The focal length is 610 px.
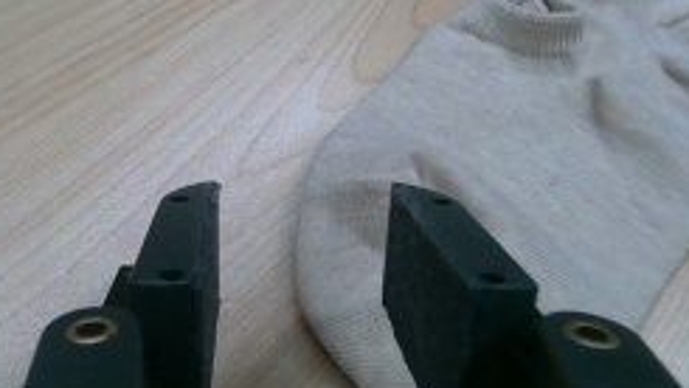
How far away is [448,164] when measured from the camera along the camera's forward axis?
0.511 ft

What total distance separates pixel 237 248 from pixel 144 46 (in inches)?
2.68

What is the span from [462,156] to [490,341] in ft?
0.29

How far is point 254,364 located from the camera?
125 millimetres

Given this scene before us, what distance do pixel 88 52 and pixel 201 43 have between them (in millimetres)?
32

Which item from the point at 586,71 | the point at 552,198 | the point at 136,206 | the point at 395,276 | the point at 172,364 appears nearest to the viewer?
the point at 172,364

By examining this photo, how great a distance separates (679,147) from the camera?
0.18 m

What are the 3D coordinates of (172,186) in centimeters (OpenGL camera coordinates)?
(-4.2, 0.2, -14.4)

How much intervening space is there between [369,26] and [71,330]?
0.14m

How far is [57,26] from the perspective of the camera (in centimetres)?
16.3

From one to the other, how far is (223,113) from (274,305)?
5.5 centimetres

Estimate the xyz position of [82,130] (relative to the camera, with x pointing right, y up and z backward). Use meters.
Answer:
(-0.066, 0.016, -0.146)

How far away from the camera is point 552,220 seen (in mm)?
156

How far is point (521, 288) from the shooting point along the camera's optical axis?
0.248 feet

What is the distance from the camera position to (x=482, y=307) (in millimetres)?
75

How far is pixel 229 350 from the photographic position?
12.6 centimetres

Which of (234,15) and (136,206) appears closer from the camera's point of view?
(136,206)

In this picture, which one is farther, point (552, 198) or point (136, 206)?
point (552, 198)

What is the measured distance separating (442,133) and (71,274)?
0.323 ft

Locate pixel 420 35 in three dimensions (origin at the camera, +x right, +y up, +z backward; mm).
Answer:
(22, 48, -189)

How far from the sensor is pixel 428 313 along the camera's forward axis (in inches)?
3.40

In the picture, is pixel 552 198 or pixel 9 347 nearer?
pixel 9 347

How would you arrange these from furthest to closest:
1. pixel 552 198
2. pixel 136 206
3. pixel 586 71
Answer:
1. pixel 586 71
2. pixel 552 198
3. pixel 136 206
